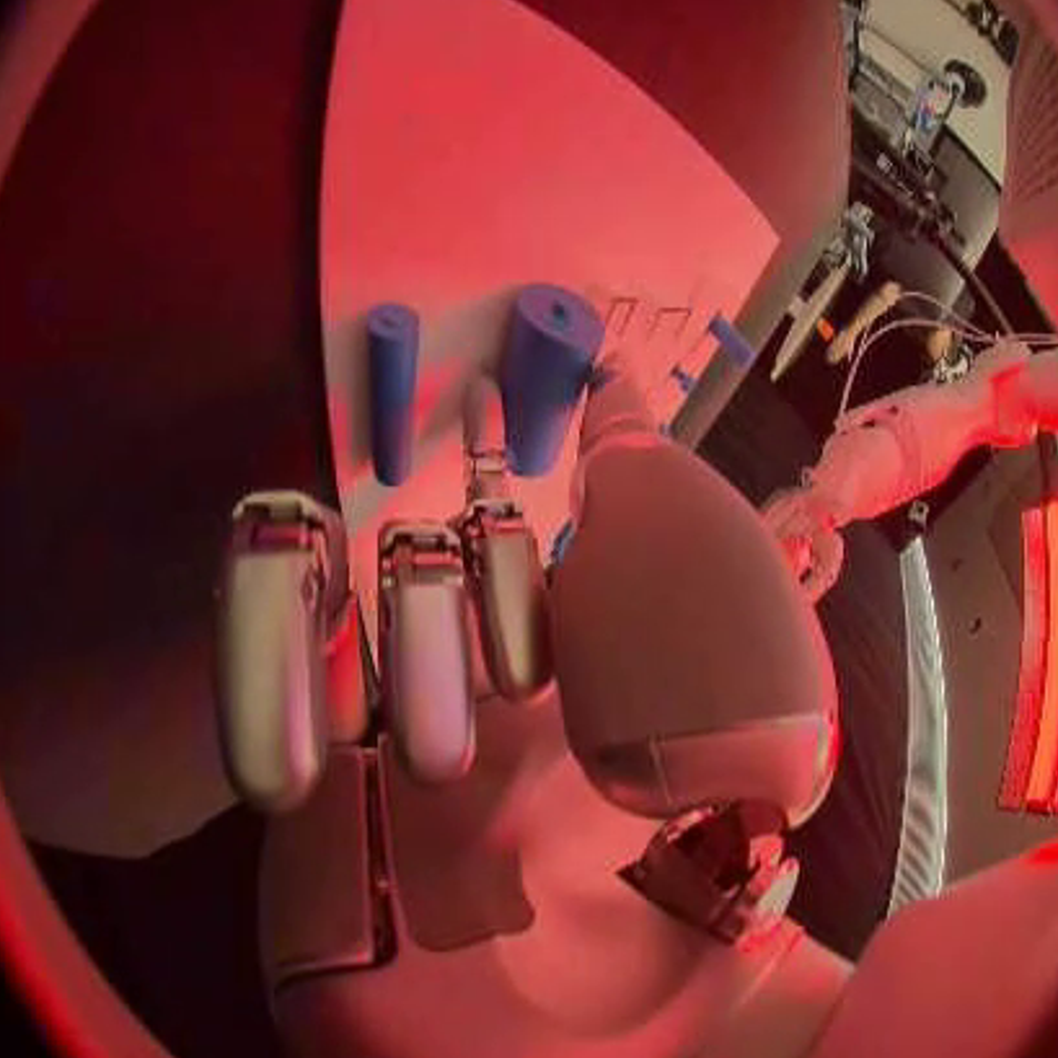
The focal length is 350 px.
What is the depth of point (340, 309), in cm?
7.9
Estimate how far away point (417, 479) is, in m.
0.149
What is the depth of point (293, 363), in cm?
8.0
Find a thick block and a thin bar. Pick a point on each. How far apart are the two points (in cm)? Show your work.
Thick block: at (547, 373), depth: about 11.9 cm
Thin bar: at (391, 381), depth: about 8.7 cm
Difference across the image: about 4.3 cm
Depth difference = 11.9 - 8.7 = 3.2 cm
Distance = sqrt(difference across the image^2 + depth difference^2) = sqrt(4.3^2 + 3.2^2) = 5.4 cm
